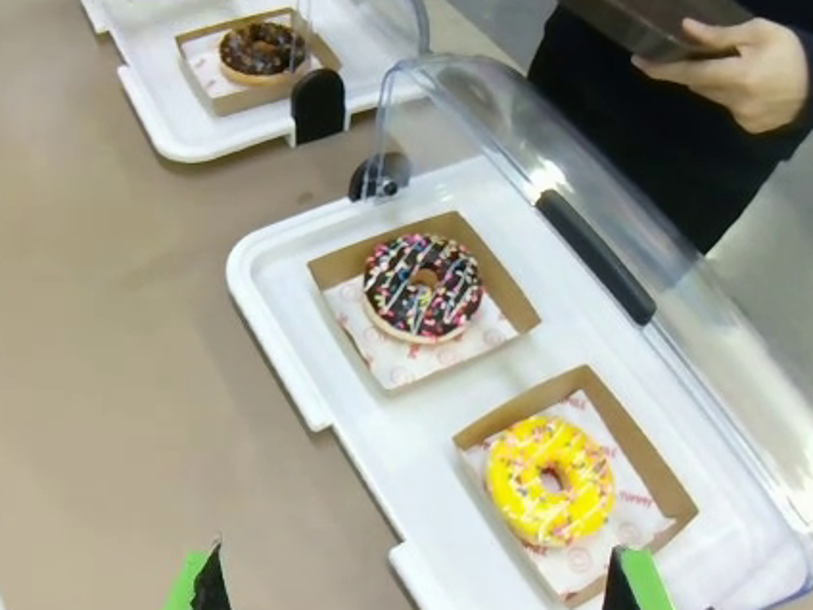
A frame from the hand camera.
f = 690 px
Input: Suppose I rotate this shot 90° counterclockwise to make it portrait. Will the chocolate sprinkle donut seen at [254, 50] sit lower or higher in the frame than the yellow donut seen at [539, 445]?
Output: lower
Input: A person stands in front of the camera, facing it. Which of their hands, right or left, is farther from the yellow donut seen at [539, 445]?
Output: right
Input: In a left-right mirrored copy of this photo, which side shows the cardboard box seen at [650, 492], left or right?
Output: left
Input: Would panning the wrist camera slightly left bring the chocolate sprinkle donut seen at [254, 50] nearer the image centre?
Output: yes
